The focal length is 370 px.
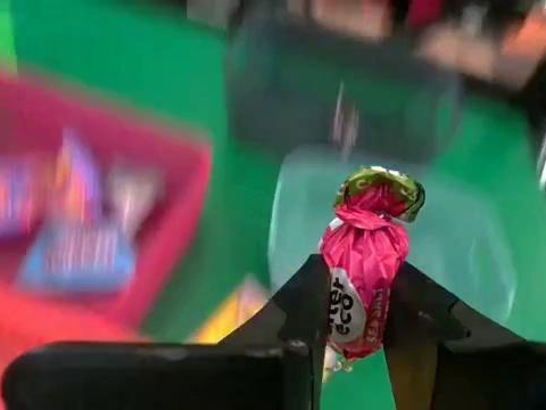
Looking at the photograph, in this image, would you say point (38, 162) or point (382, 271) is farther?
point (38, 162)

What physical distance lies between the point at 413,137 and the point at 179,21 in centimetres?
31.6

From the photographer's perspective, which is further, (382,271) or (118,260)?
(118,260)

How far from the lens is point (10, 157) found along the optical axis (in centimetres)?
29.6

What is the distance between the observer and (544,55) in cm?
40.7

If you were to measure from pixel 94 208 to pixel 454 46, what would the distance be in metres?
0.54

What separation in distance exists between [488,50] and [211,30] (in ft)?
1.39

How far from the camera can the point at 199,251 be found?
271mm

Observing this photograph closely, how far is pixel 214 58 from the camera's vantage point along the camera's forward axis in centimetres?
42.7

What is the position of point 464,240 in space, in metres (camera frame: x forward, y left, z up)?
(0.264, -0.144, -0.027)

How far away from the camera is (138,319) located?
0.23 meters

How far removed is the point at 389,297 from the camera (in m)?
0.08

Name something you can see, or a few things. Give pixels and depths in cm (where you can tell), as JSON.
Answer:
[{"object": "clear teal bin", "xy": [470, 246]}, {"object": "pink wrapped candy", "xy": [365, 262], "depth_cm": 8.7}]

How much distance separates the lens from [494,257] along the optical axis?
0.24 metres

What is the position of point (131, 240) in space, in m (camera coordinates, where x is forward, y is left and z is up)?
(0.251, 0.093, -0.024)

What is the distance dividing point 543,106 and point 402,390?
492mm

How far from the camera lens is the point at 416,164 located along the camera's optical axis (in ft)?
0.95

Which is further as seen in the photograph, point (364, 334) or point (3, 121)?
point (3, 121)
